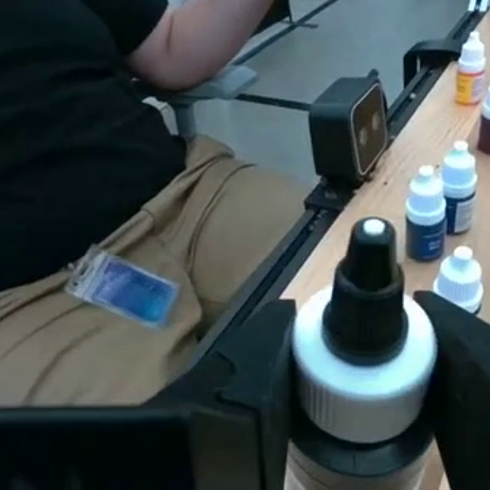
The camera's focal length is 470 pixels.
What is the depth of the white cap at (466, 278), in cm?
17.0
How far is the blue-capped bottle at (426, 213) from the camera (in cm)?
21.0
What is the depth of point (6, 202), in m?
0.494
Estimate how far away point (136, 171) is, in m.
0.612
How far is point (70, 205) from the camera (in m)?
0.537
